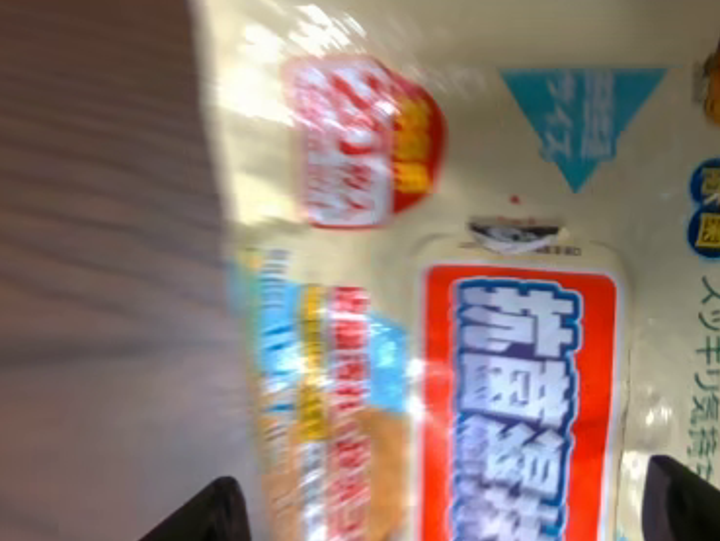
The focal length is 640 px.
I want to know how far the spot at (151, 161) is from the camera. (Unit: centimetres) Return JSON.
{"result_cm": 16.4}

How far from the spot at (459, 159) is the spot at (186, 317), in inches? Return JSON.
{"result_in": 3.3}

